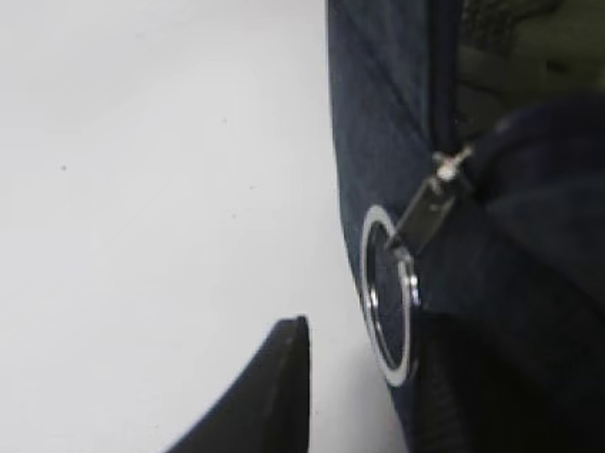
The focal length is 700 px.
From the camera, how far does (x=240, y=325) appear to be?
0.185 m

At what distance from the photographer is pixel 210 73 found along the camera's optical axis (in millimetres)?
230

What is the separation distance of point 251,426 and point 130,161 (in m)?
0.145

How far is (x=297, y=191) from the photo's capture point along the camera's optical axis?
0.204 m

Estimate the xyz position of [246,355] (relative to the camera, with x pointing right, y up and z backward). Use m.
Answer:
(-0.014, -0.033, -0.181)

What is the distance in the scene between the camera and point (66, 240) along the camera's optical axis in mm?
204

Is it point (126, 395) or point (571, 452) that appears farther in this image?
point (126, 395)

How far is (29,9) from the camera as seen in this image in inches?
10.00

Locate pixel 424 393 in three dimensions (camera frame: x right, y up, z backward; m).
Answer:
(0.018, -0.025, -0.105)

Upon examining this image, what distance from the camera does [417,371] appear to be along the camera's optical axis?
11.1 cm

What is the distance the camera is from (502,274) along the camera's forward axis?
8.7 centimetres

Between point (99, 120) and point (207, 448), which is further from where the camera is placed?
point (99, 120)

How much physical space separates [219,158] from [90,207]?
0.127 feet

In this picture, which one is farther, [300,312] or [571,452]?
[300,312]

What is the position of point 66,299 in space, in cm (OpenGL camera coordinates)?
(-6.2, -1.9, -19.4)

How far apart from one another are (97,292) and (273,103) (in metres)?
0.077

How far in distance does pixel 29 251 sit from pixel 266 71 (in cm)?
8.9

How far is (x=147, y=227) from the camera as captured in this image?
0.203 meters

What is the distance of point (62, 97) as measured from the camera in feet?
0.758

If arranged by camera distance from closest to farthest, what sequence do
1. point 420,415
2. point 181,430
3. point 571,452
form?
point 571,452
point 420,415
point 181,430

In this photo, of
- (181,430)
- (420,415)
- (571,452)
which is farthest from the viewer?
(181,430)
